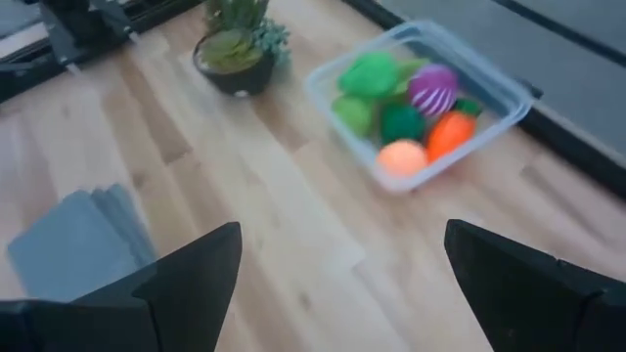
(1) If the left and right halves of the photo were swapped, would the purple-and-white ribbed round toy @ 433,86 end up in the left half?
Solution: yes
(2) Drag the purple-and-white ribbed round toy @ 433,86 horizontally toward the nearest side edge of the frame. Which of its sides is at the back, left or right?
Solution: left
